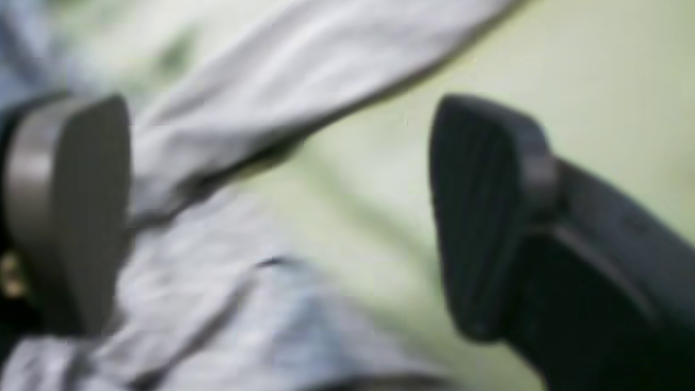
**Compare the depth of the grey fabric seen at <228, 359> and the point at <215, 201>; which is closer to the camera?**
The grey fabric seen at <228, 359> is nearer the lens.

**the depth at the spot seen at <337, 41>? Report lengths in millimeters.**
Estimated at 249 millimeters.

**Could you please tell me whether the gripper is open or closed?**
It is open.

**Which is at a greater distance from the camera, the point at <62, 264> or the point at <641, 113>?**
Looks like the point at <641, 113>.

**camera distance: the point at <571, 386> less than the point at <85, 373>?**
Yes

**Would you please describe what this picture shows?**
A blurry close-up shows two dark gripper fingers in front of crumpled grey fabric lying on a pale green surface.

